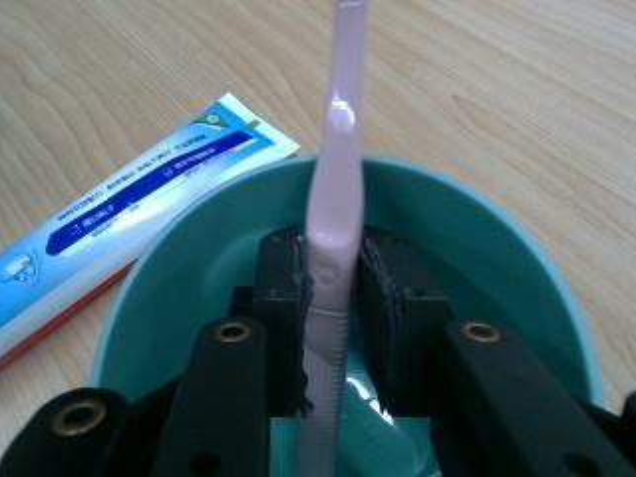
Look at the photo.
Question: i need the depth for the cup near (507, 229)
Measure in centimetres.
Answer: The camera is 8.7 cm from the cup near (507, 229).

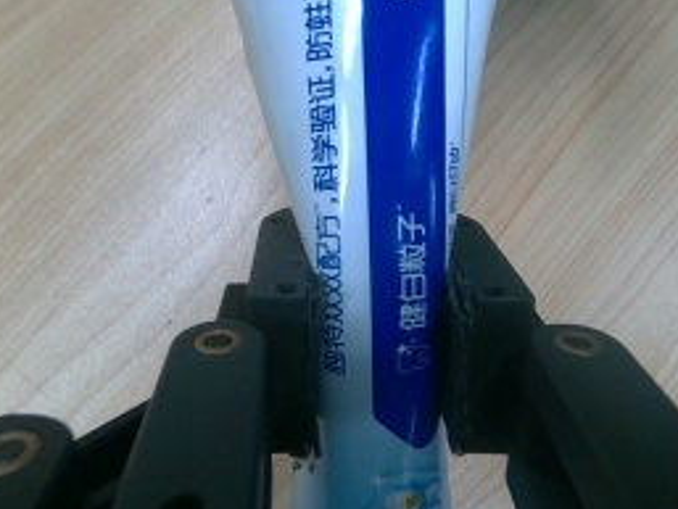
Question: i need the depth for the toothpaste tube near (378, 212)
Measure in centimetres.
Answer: The camera is 8.0 cm from the toothpaste tube near (378, 212).

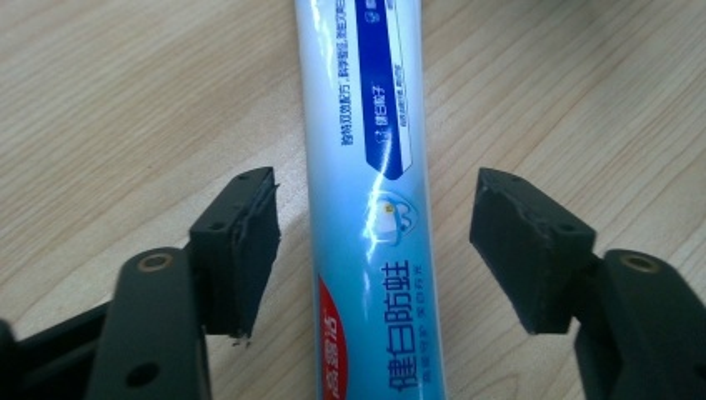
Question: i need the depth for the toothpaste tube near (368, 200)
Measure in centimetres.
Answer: The camera is 10.5 cm from the toothpaste tube near (368, 200).

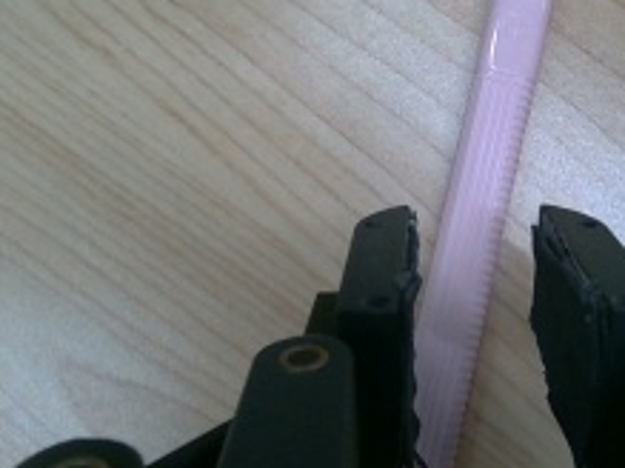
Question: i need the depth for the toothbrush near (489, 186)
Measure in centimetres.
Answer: The camera is 12.4 cm from the toothbrush near (489, 186).

